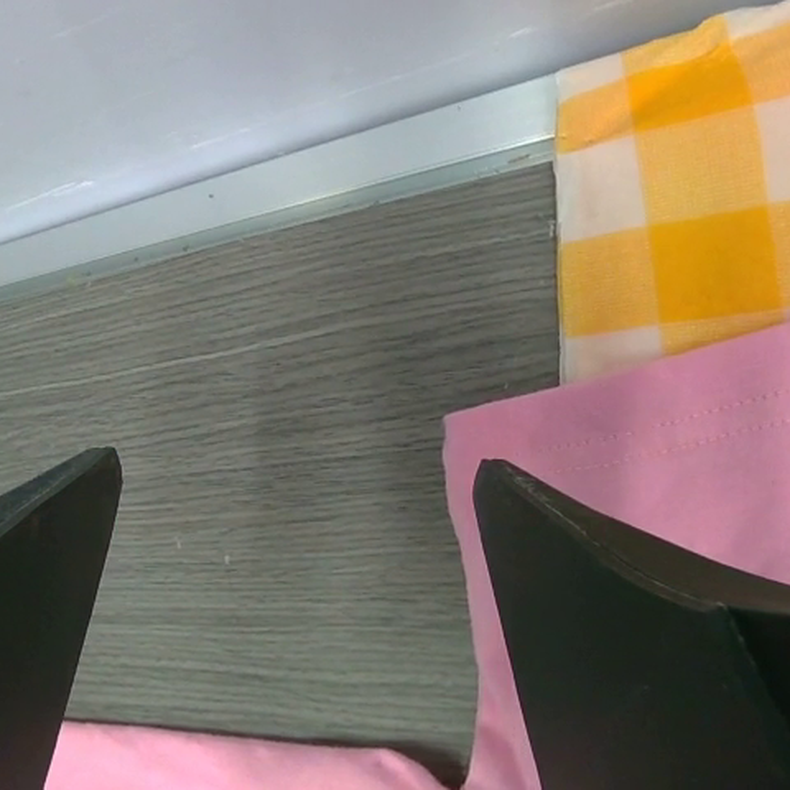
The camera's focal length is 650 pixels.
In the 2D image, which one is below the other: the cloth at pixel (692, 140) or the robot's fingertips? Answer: The robot's fingertips
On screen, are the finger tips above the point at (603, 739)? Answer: Yes
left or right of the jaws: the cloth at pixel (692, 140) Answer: Right!
